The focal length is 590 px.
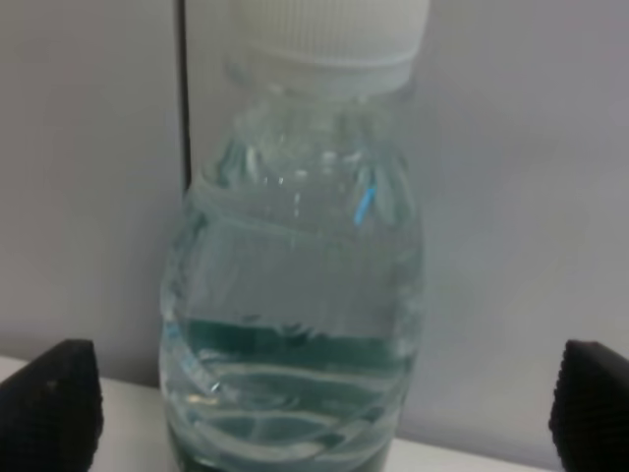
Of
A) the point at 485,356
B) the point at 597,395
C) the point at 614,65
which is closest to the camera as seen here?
the point at 597,395

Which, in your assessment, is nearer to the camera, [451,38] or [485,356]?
[451,38]

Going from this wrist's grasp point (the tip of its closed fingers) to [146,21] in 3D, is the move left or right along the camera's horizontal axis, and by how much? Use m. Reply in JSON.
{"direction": "left", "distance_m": 0.050}

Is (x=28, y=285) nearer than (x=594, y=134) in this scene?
No

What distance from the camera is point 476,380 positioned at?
0.22m

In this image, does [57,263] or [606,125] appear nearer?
[606,125]

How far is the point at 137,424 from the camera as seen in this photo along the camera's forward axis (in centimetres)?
22.4

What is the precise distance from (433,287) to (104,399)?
134 millimetres

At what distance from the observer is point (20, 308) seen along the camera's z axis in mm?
240

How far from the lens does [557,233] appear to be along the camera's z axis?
7.06 inches

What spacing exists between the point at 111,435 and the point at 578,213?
0.18m

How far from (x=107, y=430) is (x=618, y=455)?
179 mm

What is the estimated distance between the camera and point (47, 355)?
0.356 feet

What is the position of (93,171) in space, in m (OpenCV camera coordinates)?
(-0.072, -0.022, 0.196)

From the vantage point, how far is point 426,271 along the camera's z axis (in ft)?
0.64

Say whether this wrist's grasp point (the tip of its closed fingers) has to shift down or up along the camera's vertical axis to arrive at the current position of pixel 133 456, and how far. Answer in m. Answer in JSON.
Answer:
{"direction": "down", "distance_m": 0.046}

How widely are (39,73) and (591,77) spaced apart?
15.5 centimetres

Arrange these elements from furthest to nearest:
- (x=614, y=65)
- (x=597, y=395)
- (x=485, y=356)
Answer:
(x=485, y=356) > (x=614, y=65) > (x=597, y=395)

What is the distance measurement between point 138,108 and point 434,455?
0.531ft

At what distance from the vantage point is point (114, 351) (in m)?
0.24

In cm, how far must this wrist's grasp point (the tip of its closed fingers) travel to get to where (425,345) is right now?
10.2

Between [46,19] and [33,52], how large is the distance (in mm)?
12

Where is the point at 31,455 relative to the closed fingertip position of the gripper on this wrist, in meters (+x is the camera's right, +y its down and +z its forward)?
(-0.048, 0.003, -0.027)

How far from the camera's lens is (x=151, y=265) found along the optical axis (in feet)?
0.71

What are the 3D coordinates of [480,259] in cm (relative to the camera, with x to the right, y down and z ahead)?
(5.4, 0.6, 19.0)

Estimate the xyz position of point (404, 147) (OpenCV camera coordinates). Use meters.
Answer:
(0.027, -0.027, 0.172)

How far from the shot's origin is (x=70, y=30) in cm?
16.9
